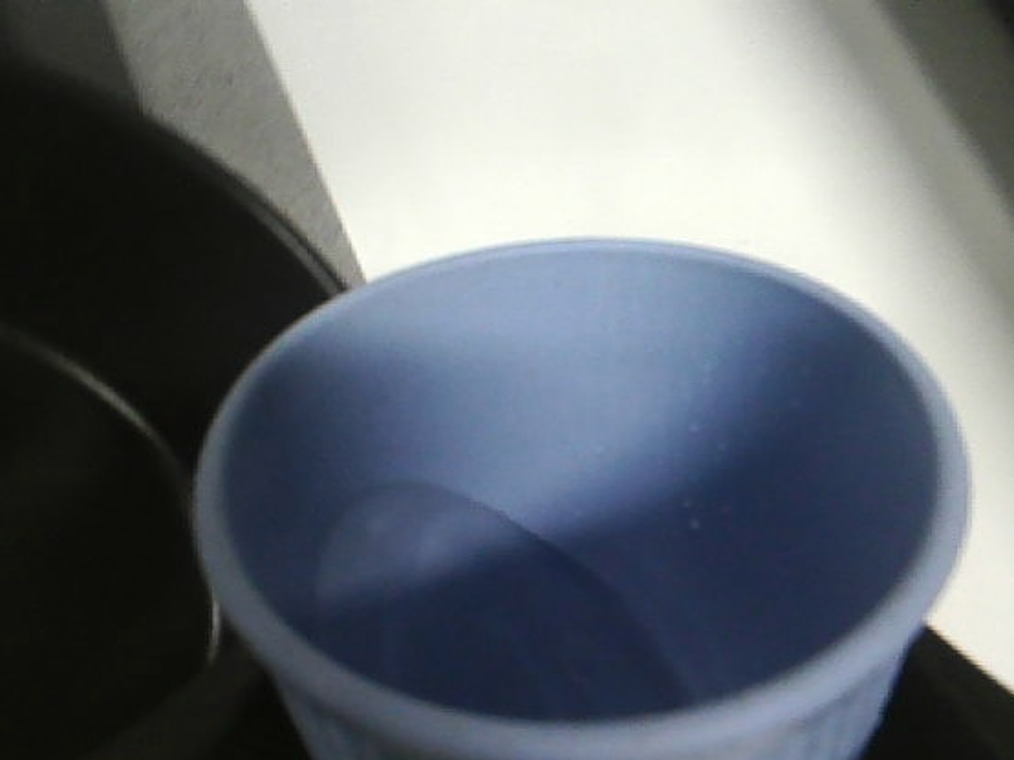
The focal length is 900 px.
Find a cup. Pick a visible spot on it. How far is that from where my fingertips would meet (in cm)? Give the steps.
Where the fingertips would meet: pixel (603, 665), depth ≈ 11.7 cm
Cup: pixel (579, 530), depth ≈ 13.6 cm
Ahead = object depth - fingertip depth = 13.6 - 11.7 = 1.9 cm
Right of the fingertips ≈ -0.3 cm
Down from the fingertips ≈ -1.5 cm
Total distance = √(ahead² + right² + down²) = √(1.9² + (-0.3)² + (-1.5)²) = 2.4 cm
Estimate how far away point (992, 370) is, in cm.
31.4
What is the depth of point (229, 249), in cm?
21.9
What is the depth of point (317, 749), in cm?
7.9
